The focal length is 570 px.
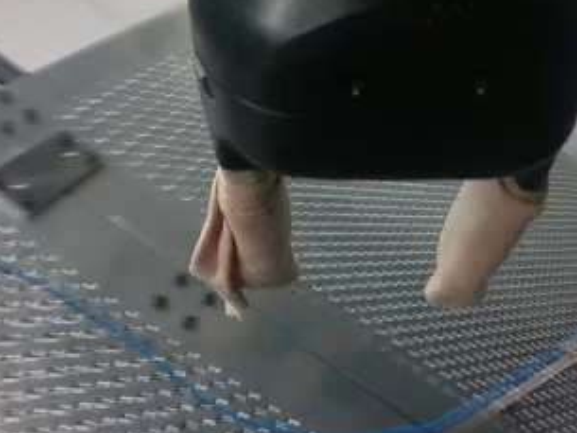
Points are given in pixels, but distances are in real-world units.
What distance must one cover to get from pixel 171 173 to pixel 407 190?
31.8 centimetres

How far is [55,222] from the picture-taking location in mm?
503

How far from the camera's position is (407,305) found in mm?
612

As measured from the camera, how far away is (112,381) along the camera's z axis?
0.432 meters

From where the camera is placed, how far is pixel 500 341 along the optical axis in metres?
0.635

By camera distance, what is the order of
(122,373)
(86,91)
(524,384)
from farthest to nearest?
(86,91), (524,384), (122,373)

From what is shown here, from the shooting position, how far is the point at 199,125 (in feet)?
2.176

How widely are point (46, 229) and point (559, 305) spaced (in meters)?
0.610

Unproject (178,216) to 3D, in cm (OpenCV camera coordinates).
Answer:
(-10.5, 0.0, 56.2)

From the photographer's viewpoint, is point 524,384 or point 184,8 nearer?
point 524,384

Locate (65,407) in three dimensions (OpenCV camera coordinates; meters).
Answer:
(-0.153, 0.132, 0.408)

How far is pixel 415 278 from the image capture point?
2.116ft

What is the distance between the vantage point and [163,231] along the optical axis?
1.782 ft

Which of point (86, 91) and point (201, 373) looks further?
point (86, 91)

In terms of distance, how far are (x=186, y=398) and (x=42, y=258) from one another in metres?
0.161

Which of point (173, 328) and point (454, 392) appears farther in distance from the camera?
point (454, 392)

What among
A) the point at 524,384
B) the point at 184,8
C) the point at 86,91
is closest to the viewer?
the point at 524,384

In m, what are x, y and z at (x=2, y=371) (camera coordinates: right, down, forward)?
(-0.194, 0.106, 0.408)

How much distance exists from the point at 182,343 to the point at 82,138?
233 mm

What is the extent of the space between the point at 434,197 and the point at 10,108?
505 millimetres

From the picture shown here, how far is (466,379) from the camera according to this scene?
57.6 cm

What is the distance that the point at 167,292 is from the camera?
501 millimetres

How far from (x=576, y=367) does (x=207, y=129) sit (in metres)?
0.516
